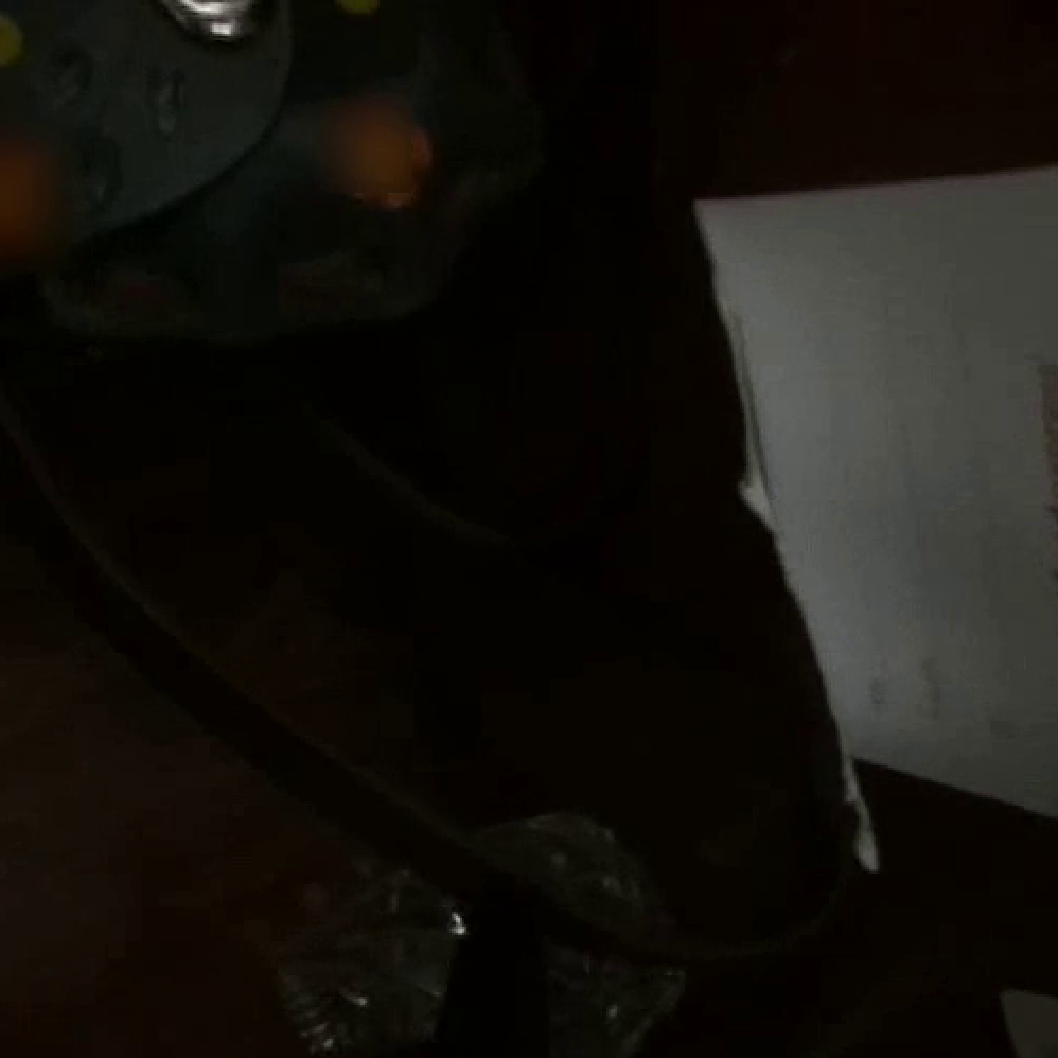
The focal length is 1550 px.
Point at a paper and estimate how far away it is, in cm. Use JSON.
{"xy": [900, 291], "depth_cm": 20.6}
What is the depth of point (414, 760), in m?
0.368
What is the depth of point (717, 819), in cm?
30.4
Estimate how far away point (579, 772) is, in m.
0.338
